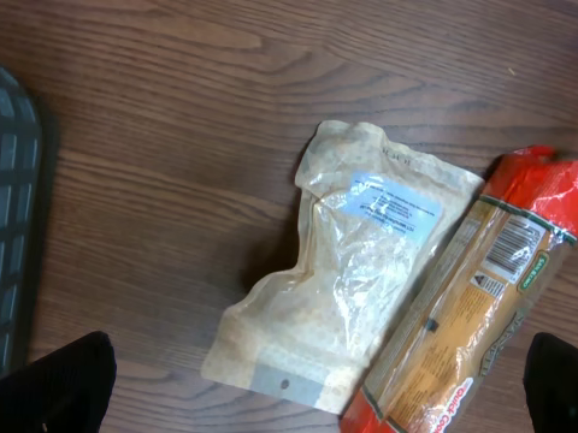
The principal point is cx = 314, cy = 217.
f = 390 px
Assuming the axes x right, y down, z forward, what is the location of the printed barcode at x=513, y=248 in millimetres relative to the camera? -> (139, 21, 271)
Output the position of the packet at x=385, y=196 relative to the camera: x, y, z in millimetres, axes x right, y down, z forward. -> (52, -16, 285)
